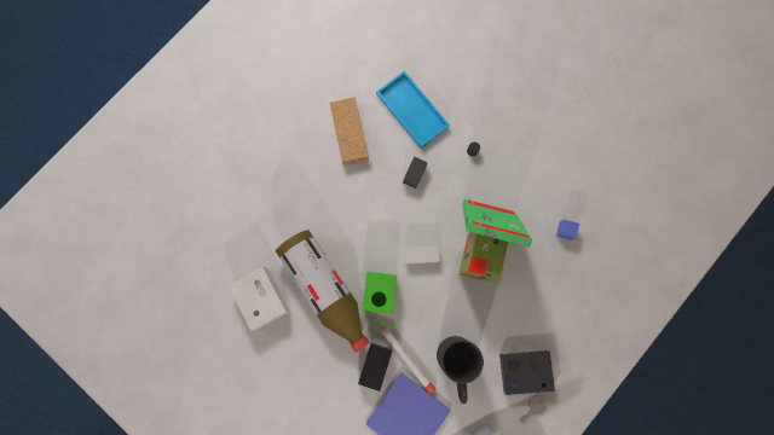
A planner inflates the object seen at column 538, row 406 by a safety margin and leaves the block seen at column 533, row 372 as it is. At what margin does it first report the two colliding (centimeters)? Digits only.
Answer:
0.8
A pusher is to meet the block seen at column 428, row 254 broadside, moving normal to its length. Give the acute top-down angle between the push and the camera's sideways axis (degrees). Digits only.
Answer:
90
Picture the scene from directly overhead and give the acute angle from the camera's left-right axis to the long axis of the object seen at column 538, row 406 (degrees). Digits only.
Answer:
42
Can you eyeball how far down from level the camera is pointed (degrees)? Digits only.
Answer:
81
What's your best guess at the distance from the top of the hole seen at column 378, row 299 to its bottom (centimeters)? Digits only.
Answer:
3.9
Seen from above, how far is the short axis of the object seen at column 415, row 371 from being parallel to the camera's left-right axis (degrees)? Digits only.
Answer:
36
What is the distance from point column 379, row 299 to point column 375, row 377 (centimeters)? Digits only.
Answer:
12.9
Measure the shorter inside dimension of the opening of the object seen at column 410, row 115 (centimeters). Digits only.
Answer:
5.7
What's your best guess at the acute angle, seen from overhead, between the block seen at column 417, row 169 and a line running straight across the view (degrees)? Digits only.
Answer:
65
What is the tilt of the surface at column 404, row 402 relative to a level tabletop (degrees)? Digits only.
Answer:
0
